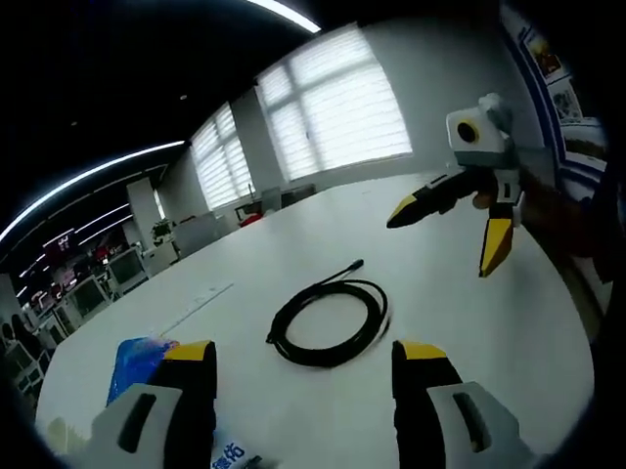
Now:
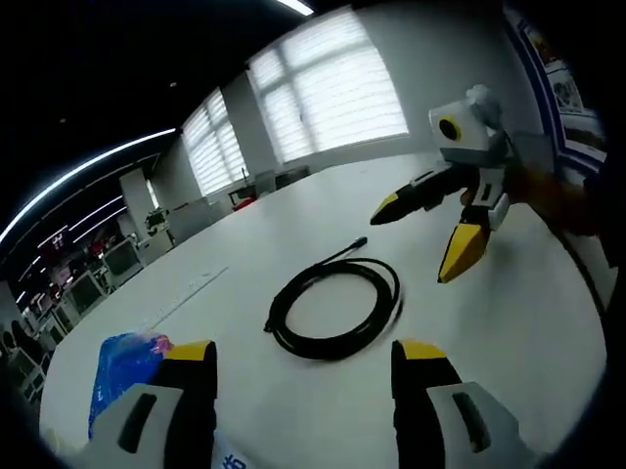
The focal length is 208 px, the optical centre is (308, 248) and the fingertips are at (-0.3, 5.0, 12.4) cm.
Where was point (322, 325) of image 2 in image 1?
[319, 337]
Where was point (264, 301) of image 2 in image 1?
[267, 316]
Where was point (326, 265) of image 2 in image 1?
[324, 285]
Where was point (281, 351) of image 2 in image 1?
[282, 360]
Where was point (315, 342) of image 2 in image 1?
[313, 352]
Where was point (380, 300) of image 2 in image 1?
[370, 316]
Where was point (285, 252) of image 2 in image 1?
[289, 269]
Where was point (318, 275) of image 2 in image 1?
[316, 294]
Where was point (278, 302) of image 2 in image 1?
[279, 317]
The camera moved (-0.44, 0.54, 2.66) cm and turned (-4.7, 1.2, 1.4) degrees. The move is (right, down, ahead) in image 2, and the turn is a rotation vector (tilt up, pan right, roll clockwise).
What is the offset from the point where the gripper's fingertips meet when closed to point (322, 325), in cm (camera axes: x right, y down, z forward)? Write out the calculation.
In image 1: (319, 337)
Lens distortion: small
Corrected for the turn = (319, 337) rotated by (4.7, -1.2, -1.4) degrees = (316, 317)
Parallax in y = 317 - 325 = -8 px, too small to triangulate
Depth: about 18.5 cm
Right of the camera: about 1.3 cm
Down from the camera: about 7.2 cm
Offset = (right, down, depth) - fingertips = (1.3, 7.2, 18.5) - (-0.3, 5.0, 12.4) = (1.6, 2.2, 6.1) cm
Between the fingers? no
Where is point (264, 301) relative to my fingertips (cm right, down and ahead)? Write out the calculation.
In image 1: (267, 316)
Lens distortion: small
Corrected for the turn = (267, 316) rotated by (4.7, -1.2, -1.4) degrees = (265, 299)
Parallax in y = 299 - 301 = -2 px, too small to triangulate
Depth: about 24.9 cm
Right of the camera: about -5.4 cm
Down from the camera: about 6.6 cm
Offset = (right, down, depth) - fingertips = (-5.4, 6.6, 24.9) - (-0.3, 5.0, 12.4) = (-5.1, 1.6, 12.5) cm
Between the fingers? no
